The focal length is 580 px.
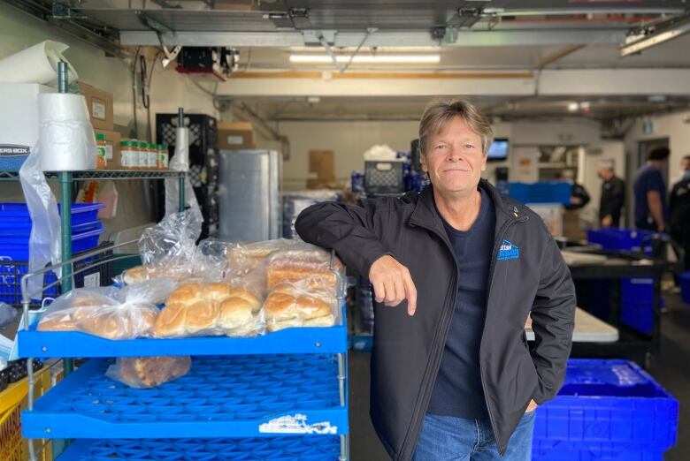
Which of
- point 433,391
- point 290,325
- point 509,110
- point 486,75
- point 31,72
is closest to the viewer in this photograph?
point 290,325

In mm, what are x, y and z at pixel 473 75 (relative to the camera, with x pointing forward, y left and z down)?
(7582, -1674, -2019)

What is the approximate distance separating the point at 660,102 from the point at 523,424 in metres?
8.12

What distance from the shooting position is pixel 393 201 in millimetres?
1688

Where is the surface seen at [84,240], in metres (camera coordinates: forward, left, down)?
(2.15, 0.96, 0.04)

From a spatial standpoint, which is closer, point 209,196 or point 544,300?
point 544,300

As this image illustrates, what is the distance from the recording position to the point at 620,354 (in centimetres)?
463

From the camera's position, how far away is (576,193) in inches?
385

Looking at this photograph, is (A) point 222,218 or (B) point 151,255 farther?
(A) point 222,218

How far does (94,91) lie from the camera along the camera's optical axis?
2.60 metres

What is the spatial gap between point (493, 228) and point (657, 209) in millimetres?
6917

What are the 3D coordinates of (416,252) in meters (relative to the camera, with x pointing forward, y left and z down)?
(1.59, -0.19, 0.06)

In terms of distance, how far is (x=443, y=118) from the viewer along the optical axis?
1.59 meters

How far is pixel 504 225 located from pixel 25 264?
1.60 meters

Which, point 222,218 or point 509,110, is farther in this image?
point 509,110

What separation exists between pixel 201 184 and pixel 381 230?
355 centimetres

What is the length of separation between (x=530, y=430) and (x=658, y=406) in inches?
41.5

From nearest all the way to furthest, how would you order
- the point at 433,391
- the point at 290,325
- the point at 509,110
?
the point at 290,325, the point at 433,391, the point at 509,110

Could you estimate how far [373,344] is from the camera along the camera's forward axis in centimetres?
169

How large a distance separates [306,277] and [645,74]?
7.46 meters

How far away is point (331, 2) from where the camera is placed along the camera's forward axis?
2.80 m

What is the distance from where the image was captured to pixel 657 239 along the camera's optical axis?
611 centimetres

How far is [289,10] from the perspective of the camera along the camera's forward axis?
9.64ft
